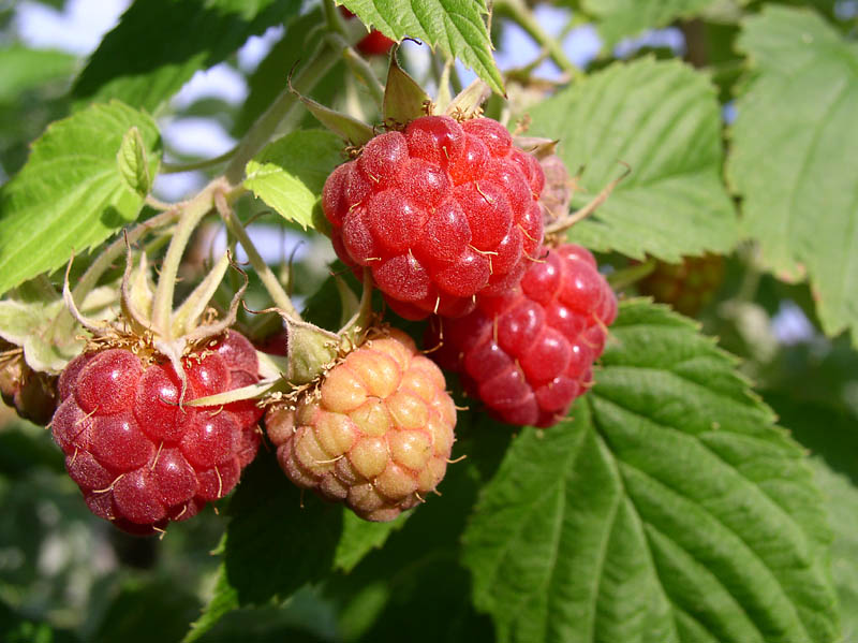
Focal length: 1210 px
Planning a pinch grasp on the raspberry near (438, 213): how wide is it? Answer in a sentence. The span of the raspberry near (438, 213) from edge to edge is 1.8 cm.
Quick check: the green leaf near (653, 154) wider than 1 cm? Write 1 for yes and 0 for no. 1
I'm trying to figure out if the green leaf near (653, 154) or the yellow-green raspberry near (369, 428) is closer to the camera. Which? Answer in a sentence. Comparing the green leaf near (653, 154) with the yellow-green raspberry near (369, 428), the nearer to the camera is the yellow-green raspberry.
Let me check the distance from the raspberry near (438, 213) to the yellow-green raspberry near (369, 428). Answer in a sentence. The vector from the raspberry near (438, 213) to the yellow-green raspberry near (369, 428) has a length of 2.0 cm.
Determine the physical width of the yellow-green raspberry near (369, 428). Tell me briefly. Width-wise, the yellow-green raspberry near (369, 428) comes in at 1.6 cm.
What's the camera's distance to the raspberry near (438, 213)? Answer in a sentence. Measured from the camera, the raspberry near (438, 213) is 10.2 cm away.
